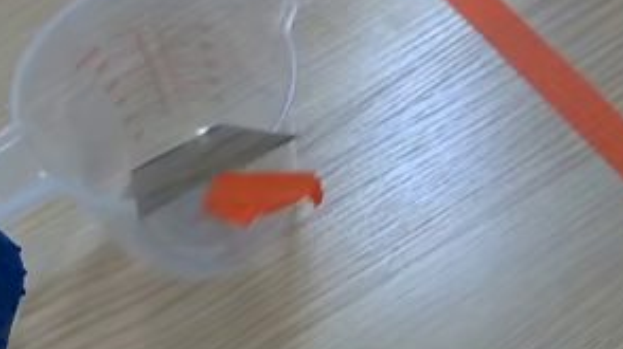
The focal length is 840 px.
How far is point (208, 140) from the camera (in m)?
0.35
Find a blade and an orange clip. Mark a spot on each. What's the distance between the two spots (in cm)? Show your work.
Blade: at (225, 149), depth ≈ 34.8 cm
Orange clip: at (240, 197), depth ≈ 33.0 cm
Gap in the image plane ≈ 2.2 cm
Depth gap = 34.8 − 33.0 = 1.8 cm
Distance = √(gap in the image plane² + depth gap²) = √(2.2² + 1.8²) = 2.8 cm
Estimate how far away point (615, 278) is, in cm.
30.8
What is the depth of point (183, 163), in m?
0.35
